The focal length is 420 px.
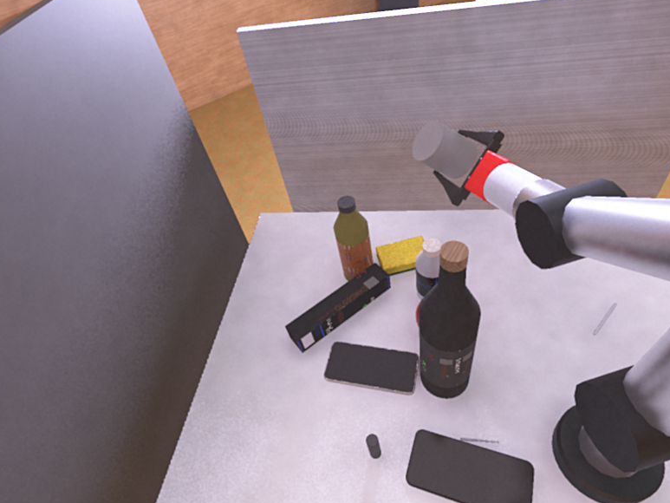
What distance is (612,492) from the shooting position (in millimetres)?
507

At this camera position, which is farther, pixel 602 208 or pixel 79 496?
pixel 79 496

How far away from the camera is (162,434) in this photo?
750 mm

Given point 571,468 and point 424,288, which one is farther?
point 424,288

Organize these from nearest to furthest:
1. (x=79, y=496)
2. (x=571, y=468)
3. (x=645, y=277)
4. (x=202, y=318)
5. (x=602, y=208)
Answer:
1. (x=602, y=208)
2. (x=571, y=468)
3. (x=79, y=496)
4. (x=645, y=277)
5. (x=202, y=318)

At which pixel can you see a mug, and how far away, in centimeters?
[444, 150], 75.6 centimeters

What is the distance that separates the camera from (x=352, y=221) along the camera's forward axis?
71.0 cm

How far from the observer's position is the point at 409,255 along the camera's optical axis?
0.812 m

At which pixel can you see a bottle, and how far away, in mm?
(352,238), 722 mm

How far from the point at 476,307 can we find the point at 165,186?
563 mm

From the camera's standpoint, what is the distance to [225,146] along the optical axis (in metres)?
2.443

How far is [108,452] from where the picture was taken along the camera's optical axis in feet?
2.047

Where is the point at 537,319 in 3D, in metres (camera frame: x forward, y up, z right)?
(0.709, -0.114, 0.341)

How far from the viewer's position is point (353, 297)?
0.748m

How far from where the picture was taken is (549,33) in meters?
0.809

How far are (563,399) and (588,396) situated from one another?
0.601ft

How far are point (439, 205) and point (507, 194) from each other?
1.878 ft

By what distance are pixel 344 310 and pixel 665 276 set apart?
47.7 cm

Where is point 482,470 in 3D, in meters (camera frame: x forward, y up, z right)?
(0.568, -0.295, 0.199)

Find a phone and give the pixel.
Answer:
[471,474]

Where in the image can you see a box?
[338,307]
